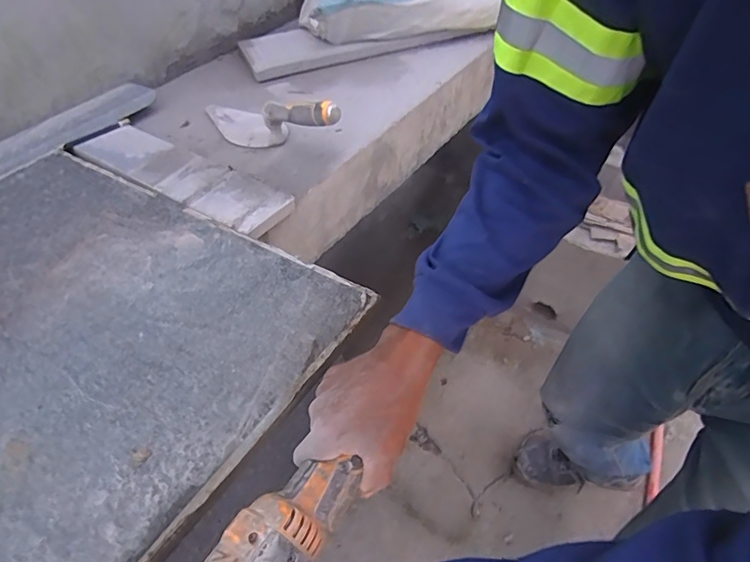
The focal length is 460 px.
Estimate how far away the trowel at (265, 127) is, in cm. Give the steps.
Edge pixels: (213, 122), (341, 115)
Real size ≈ 19.9 cm
Apparent size = √((341 − 213)² + (122 − 115)²) = 128 px
Distance from the camera = focal length × real size / apparent size = 460 × 19.9 / 128 = 71.5 cm
